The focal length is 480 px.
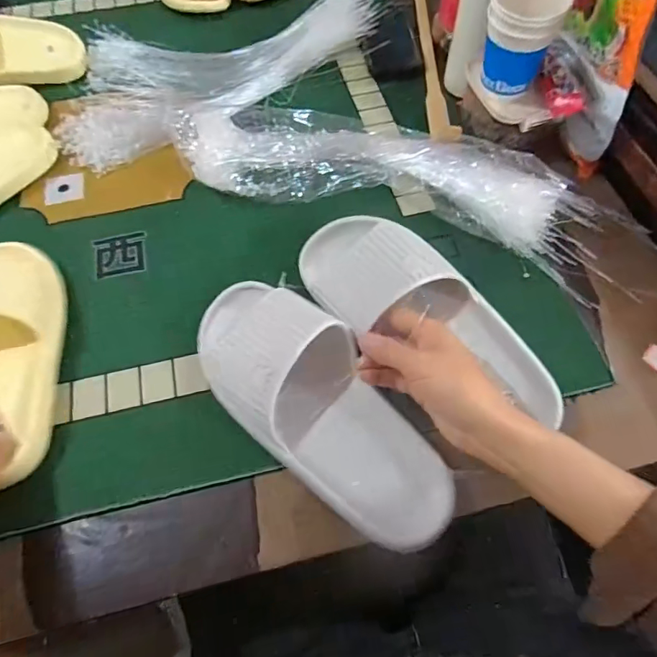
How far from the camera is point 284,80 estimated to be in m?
0.642

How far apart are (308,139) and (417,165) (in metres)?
0.130

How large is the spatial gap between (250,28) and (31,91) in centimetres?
36.3

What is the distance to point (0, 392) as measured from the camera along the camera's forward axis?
0.418 metres

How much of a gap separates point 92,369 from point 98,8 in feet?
2.132

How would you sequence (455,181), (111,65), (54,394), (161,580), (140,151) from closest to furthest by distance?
(161,580)
(54,394)
(455,181)
(140,151)
(111,65)

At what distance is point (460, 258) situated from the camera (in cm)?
52.2

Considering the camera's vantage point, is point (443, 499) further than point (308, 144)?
No

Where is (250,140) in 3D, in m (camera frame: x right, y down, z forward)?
(-0.087, -0.210, 0.538)

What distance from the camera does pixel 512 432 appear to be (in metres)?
0.304

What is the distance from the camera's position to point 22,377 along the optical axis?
41.8 centimetres

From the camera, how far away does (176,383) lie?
0.447 metres

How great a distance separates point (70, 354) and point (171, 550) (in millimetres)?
203

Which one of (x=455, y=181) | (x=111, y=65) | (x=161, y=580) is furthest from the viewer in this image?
(x=111, y=65)

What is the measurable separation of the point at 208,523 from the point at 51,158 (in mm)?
473

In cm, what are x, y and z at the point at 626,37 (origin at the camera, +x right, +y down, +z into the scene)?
(26.7, -26.0, 43.0)

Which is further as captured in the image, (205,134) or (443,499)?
(205,134)

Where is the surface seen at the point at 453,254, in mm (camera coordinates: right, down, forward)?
(137, -81, 525)

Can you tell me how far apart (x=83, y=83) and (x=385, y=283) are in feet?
1.794

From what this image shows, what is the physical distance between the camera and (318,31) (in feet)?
2.256

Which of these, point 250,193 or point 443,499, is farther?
point 250,193

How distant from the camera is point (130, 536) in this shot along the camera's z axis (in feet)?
1.259

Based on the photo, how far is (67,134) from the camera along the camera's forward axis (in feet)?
1.907
